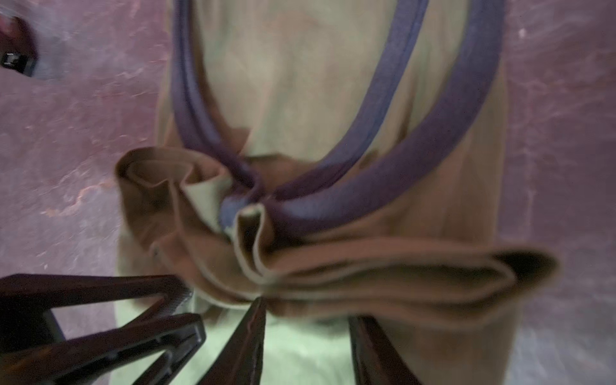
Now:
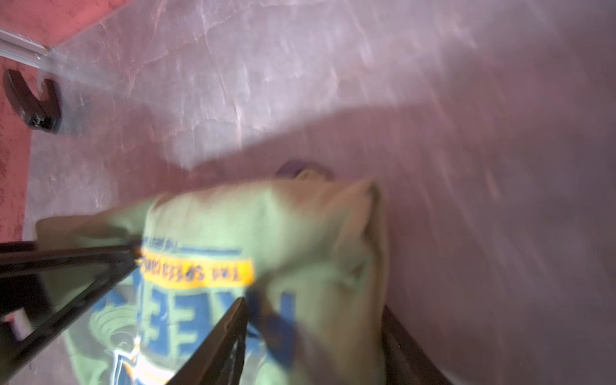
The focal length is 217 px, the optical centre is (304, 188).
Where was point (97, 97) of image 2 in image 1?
[88, 27]
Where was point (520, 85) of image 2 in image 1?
out of view
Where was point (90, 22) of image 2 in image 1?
out of view
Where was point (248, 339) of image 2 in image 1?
moved
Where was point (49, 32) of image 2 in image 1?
out of view
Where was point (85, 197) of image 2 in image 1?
[76, 137]
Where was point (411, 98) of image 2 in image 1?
out of view
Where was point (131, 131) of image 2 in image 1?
[136, 54]
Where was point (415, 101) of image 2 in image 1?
out of view
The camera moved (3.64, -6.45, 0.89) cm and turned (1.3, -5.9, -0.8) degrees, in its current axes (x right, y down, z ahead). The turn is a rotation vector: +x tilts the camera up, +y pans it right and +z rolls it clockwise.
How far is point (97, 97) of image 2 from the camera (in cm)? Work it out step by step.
In image 1: (88, 27)
Lens distortion: small, but non-square pixels can throw off triangulation
Estimated depth ≈ 26.4 cm
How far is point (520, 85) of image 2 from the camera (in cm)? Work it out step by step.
In image 1: out of view, so can't triangulate
Estimated depth ≈ 7.7 cm
